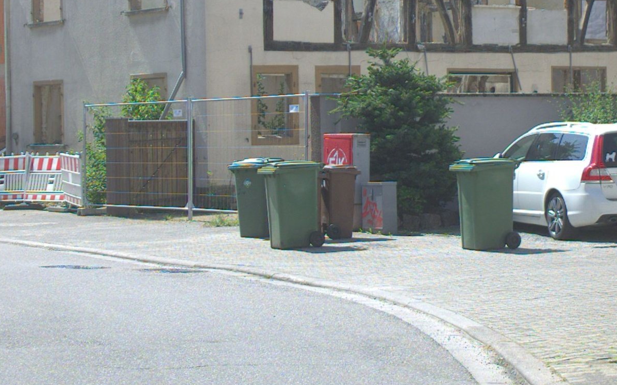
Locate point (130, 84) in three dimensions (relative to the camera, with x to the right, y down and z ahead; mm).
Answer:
(-3488, -2095, 34503)

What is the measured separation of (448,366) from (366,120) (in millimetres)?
14683

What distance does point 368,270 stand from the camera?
62.6 ft

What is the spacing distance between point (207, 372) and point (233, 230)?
14.9 meters

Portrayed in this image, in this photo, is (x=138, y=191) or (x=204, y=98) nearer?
(x=204, y=98)

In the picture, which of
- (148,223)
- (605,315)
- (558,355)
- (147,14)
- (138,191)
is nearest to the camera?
(558,355)

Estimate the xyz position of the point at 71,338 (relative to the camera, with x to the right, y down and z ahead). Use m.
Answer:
(-1.68, 1.03, 12.54)

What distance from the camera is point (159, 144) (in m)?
31.6

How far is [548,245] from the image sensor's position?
2154 centimetres

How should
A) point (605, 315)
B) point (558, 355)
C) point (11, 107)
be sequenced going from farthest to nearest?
point (11, 107) → point (605, 315) → point (558, 355)

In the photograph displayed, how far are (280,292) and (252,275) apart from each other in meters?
2.19

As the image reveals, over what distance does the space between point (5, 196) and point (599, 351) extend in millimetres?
26599

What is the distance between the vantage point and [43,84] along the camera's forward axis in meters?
37.6

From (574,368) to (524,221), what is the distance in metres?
9.90

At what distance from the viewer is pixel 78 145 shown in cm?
3638

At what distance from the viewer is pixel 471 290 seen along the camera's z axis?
16511mm

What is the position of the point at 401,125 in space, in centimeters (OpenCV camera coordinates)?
(133, -95, 2533)

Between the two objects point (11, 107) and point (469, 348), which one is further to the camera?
point (11, 107)

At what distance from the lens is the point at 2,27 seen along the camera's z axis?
139 feet

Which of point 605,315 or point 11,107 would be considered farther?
point 11,107

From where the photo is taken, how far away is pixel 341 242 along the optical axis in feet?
74.4

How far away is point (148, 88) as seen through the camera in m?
32.9

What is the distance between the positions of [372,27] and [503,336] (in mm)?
28163
